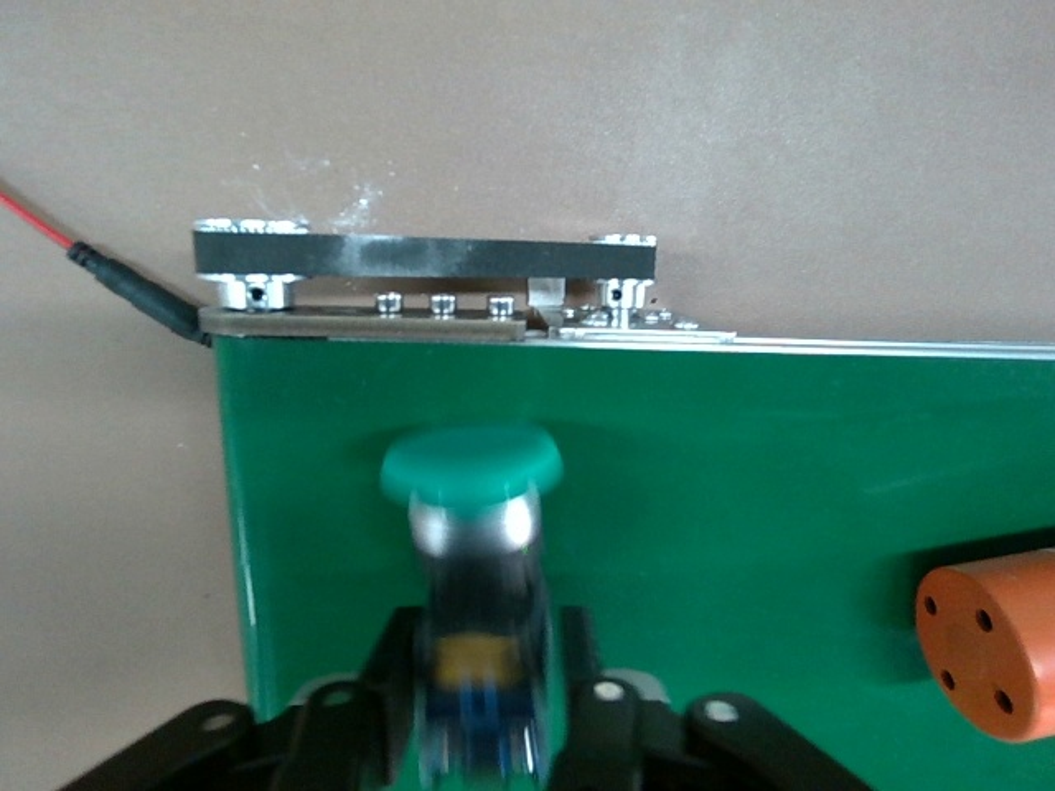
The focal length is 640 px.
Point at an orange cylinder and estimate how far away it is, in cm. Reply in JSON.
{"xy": [986, 610], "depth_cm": 16.7}
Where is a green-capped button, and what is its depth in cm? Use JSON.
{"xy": [485, 465], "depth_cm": 14.5}
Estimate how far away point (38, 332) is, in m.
0.22
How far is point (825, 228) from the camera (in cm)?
22.9
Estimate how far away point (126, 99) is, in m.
0.20
